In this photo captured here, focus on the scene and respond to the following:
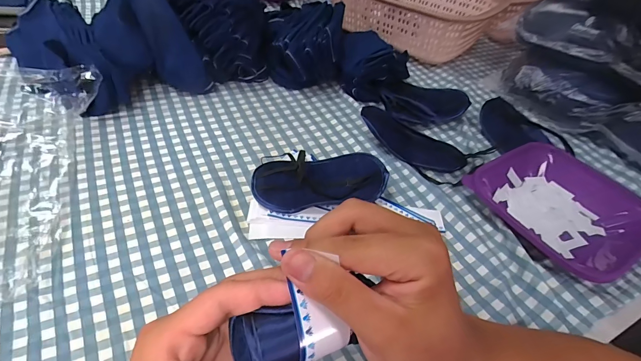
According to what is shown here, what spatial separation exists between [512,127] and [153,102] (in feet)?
1.932

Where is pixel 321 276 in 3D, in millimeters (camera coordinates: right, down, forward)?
(1, 52, 182)

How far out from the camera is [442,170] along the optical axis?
472 millimetres

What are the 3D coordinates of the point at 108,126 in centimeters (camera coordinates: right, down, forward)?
(-30.9, -7.9, 48.7)

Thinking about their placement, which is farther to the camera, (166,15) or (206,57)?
(206,57)

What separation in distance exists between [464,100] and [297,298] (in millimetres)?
477

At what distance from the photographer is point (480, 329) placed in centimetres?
23.0

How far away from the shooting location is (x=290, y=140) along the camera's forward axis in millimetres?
505

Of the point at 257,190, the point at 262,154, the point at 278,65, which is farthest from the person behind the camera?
the point at 278,65

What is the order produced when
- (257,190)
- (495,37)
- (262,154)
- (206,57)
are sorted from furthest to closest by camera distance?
(495,37) → (206,57) → (262,154) → (257,190)

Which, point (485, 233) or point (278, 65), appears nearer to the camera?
point (485, 233)

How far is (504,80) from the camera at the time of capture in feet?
1.995

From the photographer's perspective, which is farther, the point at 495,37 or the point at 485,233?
the point at 495,37

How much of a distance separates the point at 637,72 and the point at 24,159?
0.813 m

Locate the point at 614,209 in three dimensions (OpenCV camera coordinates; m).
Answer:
(0.364, 0.036, 0.413)

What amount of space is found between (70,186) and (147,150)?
0.098 metres

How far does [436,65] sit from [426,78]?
0.176ft

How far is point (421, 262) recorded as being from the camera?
0.181m

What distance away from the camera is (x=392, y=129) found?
1.700 ft

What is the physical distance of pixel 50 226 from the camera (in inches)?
14.33

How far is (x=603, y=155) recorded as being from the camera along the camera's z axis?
50.7 cm

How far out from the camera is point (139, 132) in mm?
486

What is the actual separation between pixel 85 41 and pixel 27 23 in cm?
19.5
